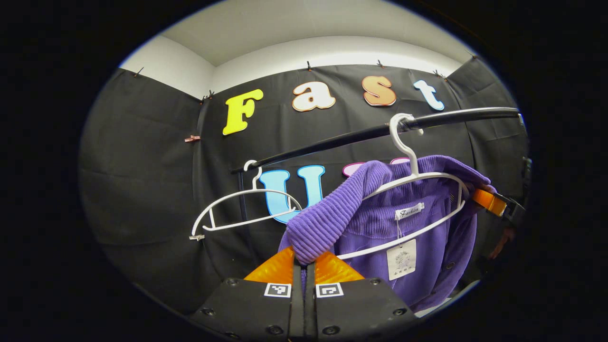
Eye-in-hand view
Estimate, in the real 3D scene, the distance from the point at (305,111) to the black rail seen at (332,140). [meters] The direct distance between the point at (305,111) and the black rail seen at (332,140) works out to 0.602 m.
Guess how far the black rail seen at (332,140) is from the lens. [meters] The distance from the camera to the black rail seen at (332,140) is 0.218 m.
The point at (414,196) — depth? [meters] Looking through the camera, the point at (414,196) is about 0.159 m away.
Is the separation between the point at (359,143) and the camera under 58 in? Yes
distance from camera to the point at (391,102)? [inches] The z-distance from the camera to the point at (391,102) is 25.7 in.
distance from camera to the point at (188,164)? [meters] The z-distance from the camera to the point at (188,164) is 0.769 m.
